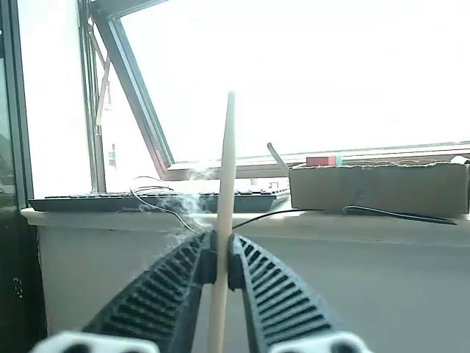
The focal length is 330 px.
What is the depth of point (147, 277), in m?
0.098
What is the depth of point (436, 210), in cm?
34.7
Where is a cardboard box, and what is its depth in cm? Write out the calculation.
Pixel: (431, 189)
Endpoints: (379, 165), (379, 208)
Size in pixels = 208 − 165 = 43 px
True size ≈ 4.8 cm
Depth = focal length × true size ÷ size in pixels = 330 × 4.8 ÷ 43 = 36.8 cm
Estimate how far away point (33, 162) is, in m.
0.690
